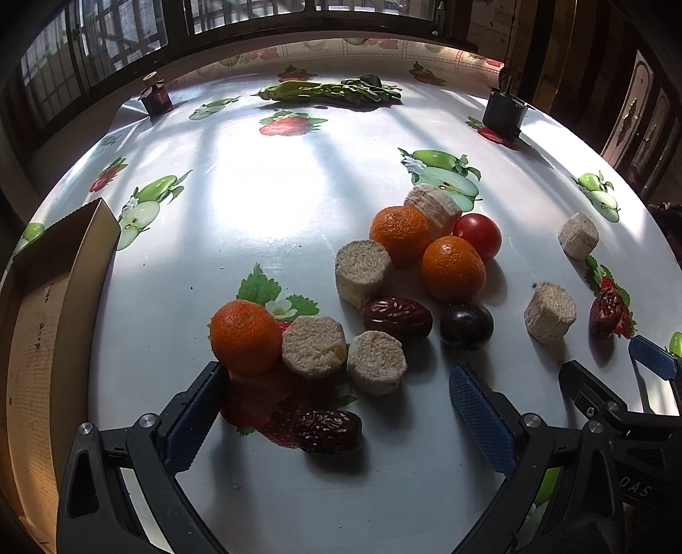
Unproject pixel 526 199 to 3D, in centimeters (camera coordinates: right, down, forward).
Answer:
(17.2, -8.1, 18.6)

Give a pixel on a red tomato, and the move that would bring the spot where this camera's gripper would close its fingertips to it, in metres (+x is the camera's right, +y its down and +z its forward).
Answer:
[478,235], offset (0.076, -0.063, -0.003)

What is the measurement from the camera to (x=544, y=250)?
0.15 meters

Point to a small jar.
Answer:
[156, 96]

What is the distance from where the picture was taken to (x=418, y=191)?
0.14m

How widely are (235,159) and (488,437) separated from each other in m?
0.26

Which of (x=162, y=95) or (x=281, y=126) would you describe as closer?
(x=281, y=126)

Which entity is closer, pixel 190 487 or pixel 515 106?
pixel 190 487

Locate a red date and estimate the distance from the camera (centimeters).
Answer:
[327, 431], 8.6 centimeters

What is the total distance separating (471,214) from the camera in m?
0.13

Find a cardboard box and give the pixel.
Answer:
(47, 324)

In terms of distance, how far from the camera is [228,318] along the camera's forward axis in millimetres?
100

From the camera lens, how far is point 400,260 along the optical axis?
0.422 feet

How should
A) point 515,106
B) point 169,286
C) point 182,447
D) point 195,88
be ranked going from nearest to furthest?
point 182,447, point 169,286, point 515,106, point 195,88

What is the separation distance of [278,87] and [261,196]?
8.89 inches

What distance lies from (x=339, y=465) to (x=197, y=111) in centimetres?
48.0

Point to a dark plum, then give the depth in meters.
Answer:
(466, 326), 0.104 meters

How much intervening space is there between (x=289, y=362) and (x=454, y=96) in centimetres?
50.0

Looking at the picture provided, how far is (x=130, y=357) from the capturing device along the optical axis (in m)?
0.11

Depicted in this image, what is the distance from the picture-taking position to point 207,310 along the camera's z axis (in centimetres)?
12.8

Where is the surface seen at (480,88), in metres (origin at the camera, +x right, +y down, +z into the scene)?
(0.314, -0.444, 0.397)

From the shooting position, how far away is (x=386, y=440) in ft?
0.32
